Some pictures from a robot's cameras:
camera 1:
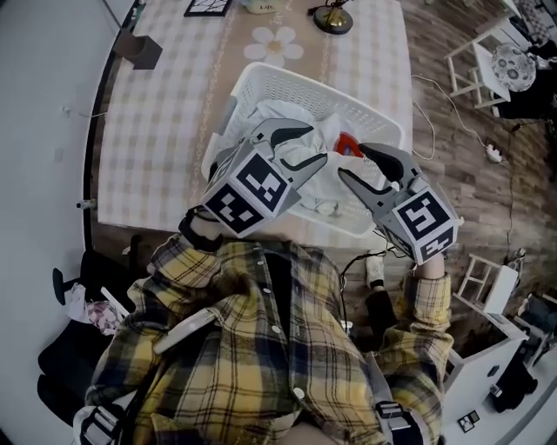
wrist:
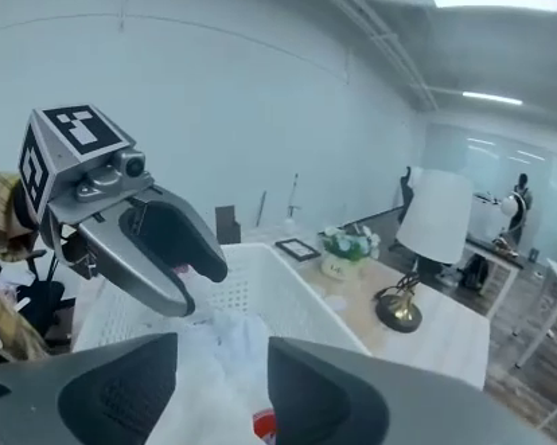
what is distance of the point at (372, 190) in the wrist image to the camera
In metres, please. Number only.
3.533
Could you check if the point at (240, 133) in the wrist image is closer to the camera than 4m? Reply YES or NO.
YES
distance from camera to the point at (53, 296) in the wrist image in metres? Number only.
0.614
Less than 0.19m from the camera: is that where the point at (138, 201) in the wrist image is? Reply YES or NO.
YES
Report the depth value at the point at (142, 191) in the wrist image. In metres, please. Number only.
0.149
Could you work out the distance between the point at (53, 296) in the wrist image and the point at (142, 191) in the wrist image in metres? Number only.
1.231
